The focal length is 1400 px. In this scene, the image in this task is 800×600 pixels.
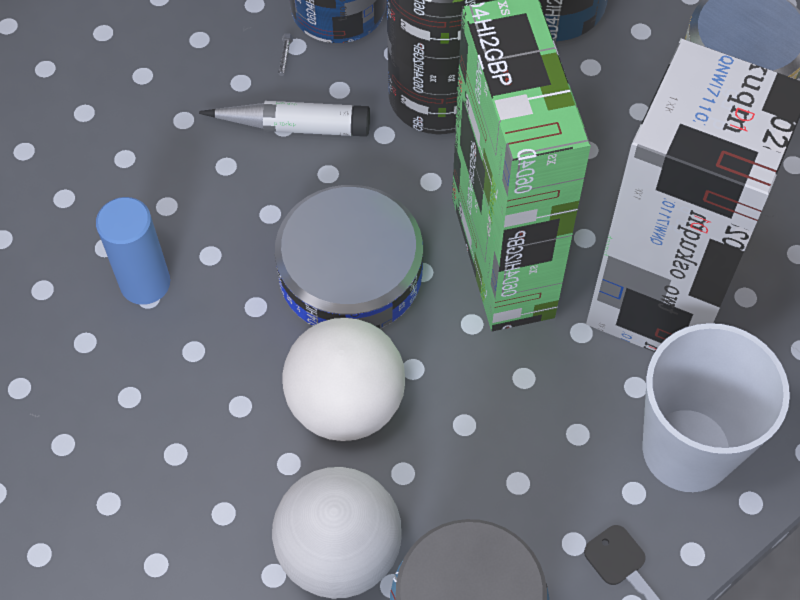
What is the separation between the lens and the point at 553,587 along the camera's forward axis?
0.74 m

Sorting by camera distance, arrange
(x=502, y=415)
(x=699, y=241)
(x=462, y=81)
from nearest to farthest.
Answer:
(x=699, y=241) → (x=462, y=81) → (x=502, y=415)

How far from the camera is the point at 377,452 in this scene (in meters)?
0.78

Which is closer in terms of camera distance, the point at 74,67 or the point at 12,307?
the point at 12,307

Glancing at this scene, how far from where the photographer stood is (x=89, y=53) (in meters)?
0.91

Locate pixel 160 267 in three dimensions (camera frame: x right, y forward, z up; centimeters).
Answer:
(-13.7, 80.1, 1.9)

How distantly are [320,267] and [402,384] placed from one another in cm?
8.8

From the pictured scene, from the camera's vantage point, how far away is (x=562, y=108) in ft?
2.18

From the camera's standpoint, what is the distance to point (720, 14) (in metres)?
0.77

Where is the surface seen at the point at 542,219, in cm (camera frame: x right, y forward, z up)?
(7.2, 70.9, 4.1)

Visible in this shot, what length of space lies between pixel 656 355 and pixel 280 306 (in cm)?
22.9

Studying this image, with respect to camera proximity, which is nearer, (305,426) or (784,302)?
(305,426)

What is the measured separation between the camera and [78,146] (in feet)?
2.87

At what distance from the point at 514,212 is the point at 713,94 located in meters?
0.11

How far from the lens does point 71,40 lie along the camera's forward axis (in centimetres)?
91.2

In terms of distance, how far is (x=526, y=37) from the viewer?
0.69 metres

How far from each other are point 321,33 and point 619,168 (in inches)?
8.19

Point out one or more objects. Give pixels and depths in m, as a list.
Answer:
- marker (299,117): 0.862 m
- ball (336,532): 0.690 m
